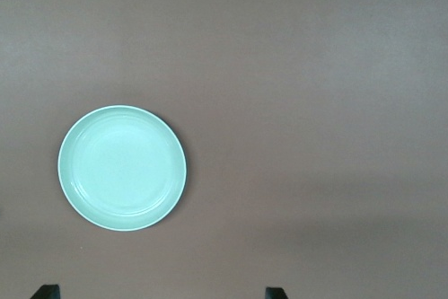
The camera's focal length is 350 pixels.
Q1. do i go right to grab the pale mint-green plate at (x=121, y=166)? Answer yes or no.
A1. No.

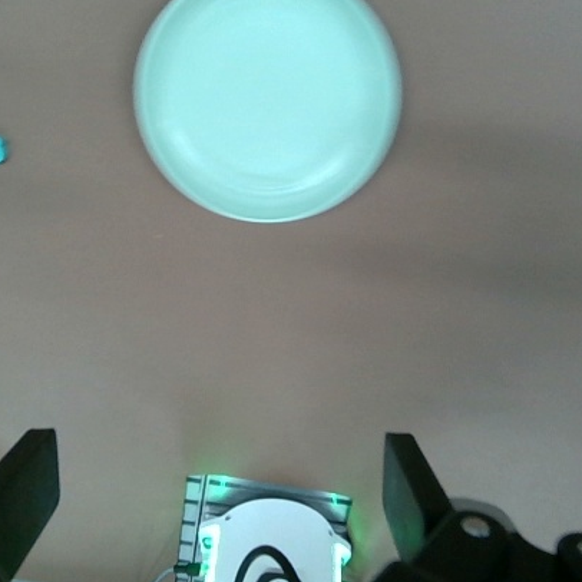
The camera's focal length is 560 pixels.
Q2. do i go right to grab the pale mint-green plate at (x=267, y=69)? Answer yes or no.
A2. Yes.

